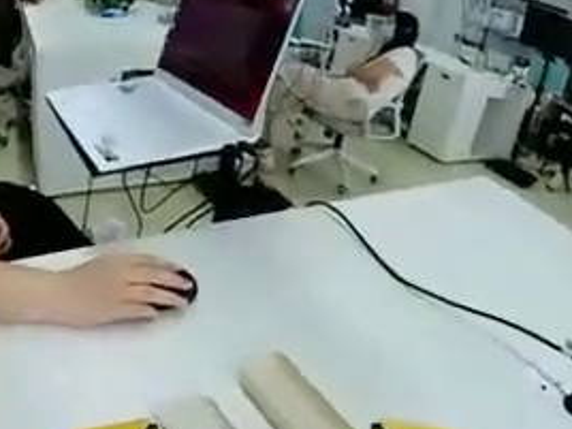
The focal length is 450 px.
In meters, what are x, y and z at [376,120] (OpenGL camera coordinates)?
(0.572, 0.589, -2.755)

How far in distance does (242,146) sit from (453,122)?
3299 millimetres

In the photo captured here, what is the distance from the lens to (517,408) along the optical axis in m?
0.459

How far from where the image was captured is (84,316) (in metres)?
0.441

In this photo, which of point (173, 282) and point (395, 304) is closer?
point (173, 282)

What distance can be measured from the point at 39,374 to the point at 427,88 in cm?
379.8

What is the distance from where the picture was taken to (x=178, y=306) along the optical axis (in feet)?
1.644

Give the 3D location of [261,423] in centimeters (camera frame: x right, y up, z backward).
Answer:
(-2.1, -19.8, -39.4)

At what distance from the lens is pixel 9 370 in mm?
371

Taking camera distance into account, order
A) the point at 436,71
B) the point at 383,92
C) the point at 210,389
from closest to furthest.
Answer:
the point at 210,389
the point at 383,92
the point at 436,71

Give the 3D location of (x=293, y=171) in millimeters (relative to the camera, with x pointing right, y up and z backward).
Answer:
(48, 263, -2765)

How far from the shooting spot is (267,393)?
41.6 centimetres

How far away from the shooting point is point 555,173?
14.014 ft

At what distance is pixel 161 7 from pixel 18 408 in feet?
12.609

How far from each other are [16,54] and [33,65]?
1.273 m

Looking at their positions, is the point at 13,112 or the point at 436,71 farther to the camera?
the point at 436,71

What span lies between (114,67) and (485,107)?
3286 millimetres

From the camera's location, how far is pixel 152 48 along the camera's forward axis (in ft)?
6.908

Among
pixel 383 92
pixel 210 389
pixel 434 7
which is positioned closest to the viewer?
pixel 210 389

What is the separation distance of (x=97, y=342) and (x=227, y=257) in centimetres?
23.2

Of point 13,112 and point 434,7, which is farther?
point 434,7

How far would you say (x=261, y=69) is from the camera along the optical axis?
2.189 ft

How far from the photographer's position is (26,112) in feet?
9.084
